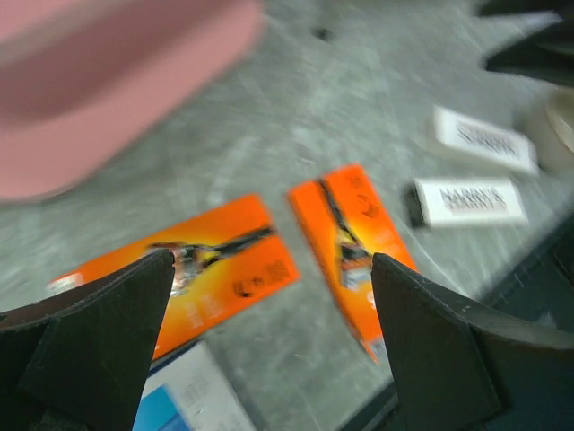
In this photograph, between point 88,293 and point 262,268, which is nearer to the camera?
point 88,293

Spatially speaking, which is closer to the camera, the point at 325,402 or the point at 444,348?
the point at 444,348

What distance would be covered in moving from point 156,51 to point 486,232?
472 mm

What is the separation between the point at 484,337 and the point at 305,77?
44.2cm

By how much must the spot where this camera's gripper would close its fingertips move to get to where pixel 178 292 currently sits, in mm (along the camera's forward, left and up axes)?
(163, 89, -49)

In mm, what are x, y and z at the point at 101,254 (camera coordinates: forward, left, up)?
(323, 170, -34)

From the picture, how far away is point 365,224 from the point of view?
39.5cm

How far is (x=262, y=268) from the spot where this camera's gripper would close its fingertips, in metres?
0.197

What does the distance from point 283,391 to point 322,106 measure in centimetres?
33.7

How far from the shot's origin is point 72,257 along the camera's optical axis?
0.314 metres

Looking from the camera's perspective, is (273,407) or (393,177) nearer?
(273,407)

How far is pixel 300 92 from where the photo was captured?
1.469 feet

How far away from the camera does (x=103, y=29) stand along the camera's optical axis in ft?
1.116

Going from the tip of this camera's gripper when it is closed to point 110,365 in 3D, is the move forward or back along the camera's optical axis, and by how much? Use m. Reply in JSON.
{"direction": "back", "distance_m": 0.051}

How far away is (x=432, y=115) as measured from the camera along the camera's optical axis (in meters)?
0.486

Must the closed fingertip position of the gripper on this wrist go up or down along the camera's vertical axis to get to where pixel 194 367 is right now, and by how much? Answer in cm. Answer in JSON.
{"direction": "down", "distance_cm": 10.6}

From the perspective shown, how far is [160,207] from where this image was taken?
1.154ft

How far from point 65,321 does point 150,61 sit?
35.3cm

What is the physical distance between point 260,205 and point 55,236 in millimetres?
191

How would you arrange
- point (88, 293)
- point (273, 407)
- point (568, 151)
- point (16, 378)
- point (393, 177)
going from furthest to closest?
point (568, 151) > point (393, 177) > point (273, 407) > point (88, 293) > point (16, 378)

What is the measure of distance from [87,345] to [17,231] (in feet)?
0.953

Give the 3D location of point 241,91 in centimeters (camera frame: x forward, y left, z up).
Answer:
(42.1, 5.3, 15.2)

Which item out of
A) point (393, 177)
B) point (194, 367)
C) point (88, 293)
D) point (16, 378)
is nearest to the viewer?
point (16, 378)

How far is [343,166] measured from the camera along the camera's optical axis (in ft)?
1.432

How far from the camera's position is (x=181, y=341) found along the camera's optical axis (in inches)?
11.84

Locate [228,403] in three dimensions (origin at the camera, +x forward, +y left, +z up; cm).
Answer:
(28.9, 4.8, -15.4)

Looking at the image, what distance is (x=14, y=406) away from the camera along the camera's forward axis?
0.217 ft
